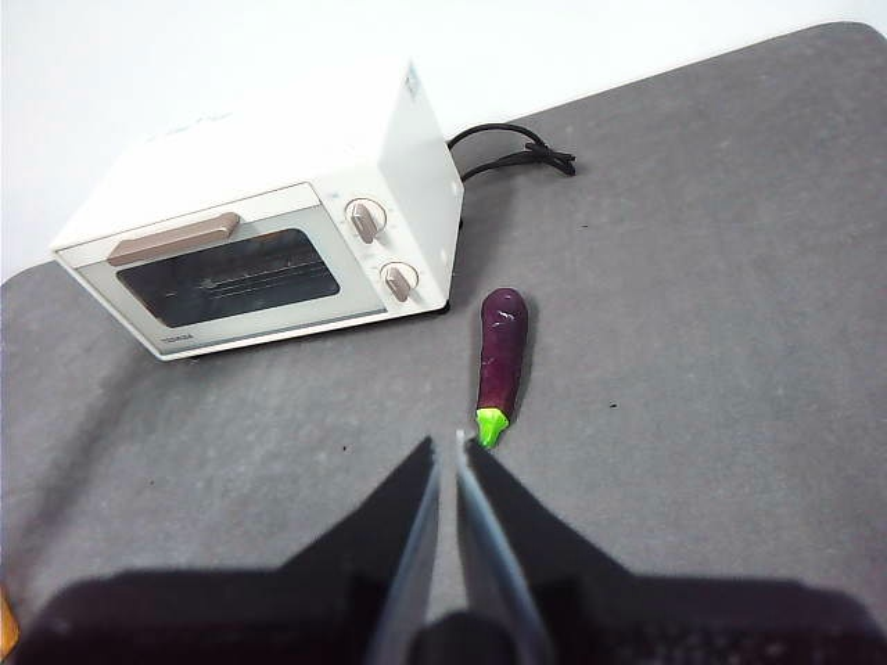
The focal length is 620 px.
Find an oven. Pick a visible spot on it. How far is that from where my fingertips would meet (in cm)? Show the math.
Where the fingertips would meet: pixel (454, 450), depth ≈ 13.4 cm
Oven: pixel (277, 180), depth ≈ 53.6 cm
Forward = object depth - fingertip depth = 53.6 - 13.4 = 40.2 cm
Right of the fingertips ≈ -15.1 cm
Down from the fingertips ≈ -15.4 cm
Total distance = √(forward² + right² + down²) = √(40.2² + (-15.1)² + (-15.4)²) = 45.6 cm
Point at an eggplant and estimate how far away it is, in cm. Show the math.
Position in the image: (499, 353)
Edges: (479, 367), (522, 369)
Apparent size = √((522 - 479)² + (369 - 367)²) = 43 px
Real size ≈ 3.8 cm
Depth = focal length · real size / apparent size = 620 · 3.8 / 43 = 54.8 cm
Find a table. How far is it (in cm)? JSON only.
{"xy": [693, 277], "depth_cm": 57.8}
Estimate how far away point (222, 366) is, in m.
0.72
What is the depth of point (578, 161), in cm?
76.9
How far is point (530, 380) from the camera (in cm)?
56.0
